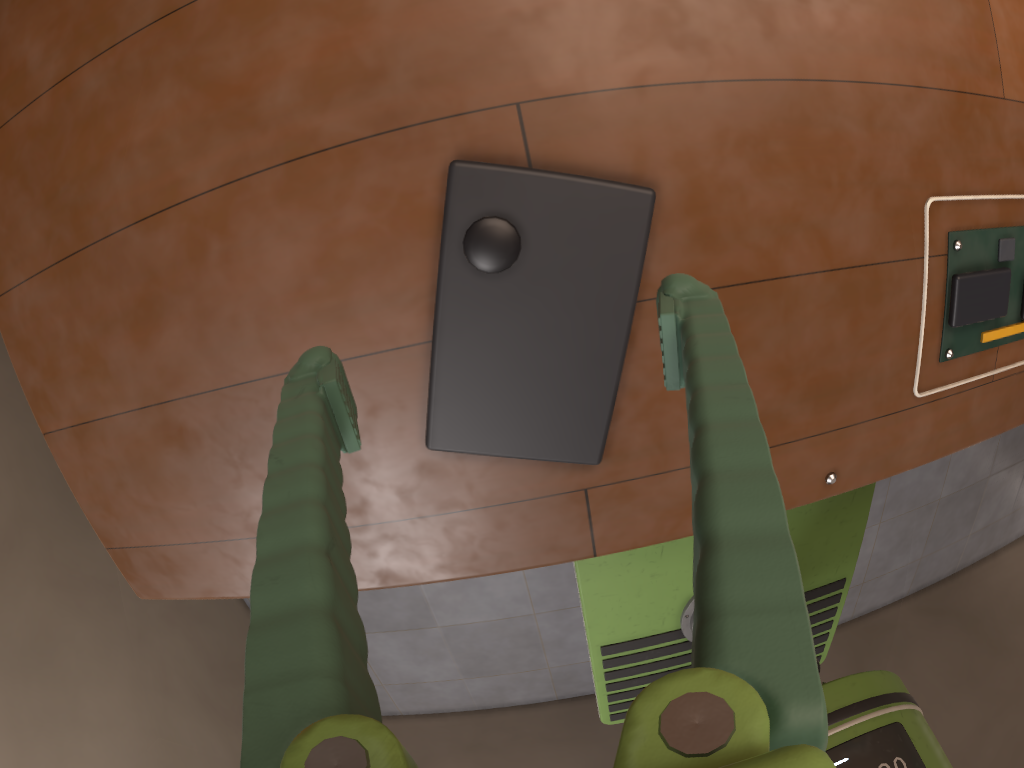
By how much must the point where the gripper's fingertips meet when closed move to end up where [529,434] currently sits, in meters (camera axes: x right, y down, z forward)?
(0.017, 0.051, 0.131)

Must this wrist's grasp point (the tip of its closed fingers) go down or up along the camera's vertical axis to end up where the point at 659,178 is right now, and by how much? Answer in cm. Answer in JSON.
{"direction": "up", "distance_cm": 11.5}

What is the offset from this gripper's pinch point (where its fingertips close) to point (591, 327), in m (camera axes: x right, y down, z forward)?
(0.056, -0.021, 0.102)

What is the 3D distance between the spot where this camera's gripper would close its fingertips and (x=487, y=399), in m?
0.123

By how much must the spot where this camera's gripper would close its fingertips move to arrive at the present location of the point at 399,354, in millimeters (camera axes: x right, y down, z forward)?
(-71, -5, 115)

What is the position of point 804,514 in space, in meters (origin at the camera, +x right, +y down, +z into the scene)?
(0.461, 0.206, 0.719)

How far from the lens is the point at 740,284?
0.336m

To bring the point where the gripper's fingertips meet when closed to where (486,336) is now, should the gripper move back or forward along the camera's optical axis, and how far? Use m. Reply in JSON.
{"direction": "forward", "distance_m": 0.102}

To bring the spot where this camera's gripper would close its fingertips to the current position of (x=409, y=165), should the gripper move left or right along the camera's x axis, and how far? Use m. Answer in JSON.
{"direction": "left", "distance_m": 0.058}

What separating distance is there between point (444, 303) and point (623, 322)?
11.6cm

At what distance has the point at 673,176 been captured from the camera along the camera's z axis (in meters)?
0.306

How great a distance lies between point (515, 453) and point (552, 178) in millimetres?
189

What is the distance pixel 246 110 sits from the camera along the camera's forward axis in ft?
0.910

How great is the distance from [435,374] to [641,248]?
0.514ft

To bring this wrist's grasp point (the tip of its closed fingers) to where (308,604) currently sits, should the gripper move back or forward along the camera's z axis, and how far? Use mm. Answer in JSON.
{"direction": "back", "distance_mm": 145}

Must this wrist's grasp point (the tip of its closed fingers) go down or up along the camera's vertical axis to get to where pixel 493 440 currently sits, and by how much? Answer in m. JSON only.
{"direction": "down", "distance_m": 0.055}

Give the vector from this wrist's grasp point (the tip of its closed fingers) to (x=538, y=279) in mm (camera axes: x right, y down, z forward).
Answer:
(21, -50, 88)

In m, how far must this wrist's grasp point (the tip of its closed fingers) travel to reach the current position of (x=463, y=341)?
0.107

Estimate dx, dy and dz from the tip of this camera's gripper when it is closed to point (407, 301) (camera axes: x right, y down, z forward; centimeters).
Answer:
(-6.3, -3.8, 10.1)

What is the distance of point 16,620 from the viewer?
60.9 centimetres
